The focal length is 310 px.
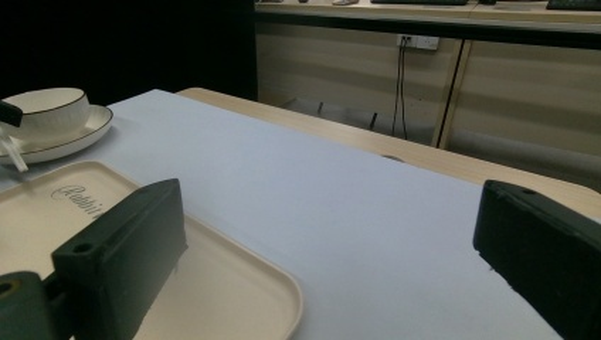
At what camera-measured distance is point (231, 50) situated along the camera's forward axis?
1343 mm

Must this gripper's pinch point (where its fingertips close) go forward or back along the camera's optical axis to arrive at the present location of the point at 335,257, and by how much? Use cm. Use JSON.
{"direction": "forward", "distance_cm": 16.8}

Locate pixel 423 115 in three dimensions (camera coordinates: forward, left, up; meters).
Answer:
(1.494, -0.597, 0.263)

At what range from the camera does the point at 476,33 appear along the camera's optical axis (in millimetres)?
1036

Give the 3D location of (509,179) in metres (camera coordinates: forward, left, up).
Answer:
(0.414, -0.283, -0.013)

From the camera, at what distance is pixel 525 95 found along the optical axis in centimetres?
124.2

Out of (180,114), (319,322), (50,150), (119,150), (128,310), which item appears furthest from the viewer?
(180,114)

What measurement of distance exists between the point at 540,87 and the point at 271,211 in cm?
135.9

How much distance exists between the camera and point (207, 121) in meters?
0.539

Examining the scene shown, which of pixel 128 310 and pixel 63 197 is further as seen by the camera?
pixel 63 197

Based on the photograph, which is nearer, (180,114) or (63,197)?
(63,197)

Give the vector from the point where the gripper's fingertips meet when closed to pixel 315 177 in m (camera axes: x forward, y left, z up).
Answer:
(0.276, -0.010, -0.004)

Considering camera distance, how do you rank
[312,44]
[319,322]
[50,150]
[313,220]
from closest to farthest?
1. [319,322]
2. [313,220]
3. [50,150]
4. [312,44]

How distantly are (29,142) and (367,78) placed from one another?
1.384 metres

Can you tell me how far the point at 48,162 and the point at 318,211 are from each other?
38.9 cm

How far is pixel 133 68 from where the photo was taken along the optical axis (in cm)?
98.5

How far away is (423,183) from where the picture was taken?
37.5 centimetres

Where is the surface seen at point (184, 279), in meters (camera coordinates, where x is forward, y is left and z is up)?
(0.260, 0.098, -0.093)

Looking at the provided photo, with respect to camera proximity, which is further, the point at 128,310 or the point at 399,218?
the point at 399,218

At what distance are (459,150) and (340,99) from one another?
2.149 ft

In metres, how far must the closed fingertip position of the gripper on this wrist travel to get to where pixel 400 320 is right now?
0.170

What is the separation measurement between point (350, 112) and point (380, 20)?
57.2 cm

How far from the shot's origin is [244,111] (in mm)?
638

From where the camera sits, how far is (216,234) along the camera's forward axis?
29.4cm

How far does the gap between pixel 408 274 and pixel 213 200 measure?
0.722ft

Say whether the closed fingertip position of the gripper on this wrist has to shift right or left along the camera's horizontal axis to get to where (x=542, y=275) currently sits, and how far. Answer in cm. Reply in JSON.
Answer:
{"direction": "right", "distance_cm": 4.4}

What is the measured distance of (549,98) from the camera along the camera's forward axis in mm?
1208
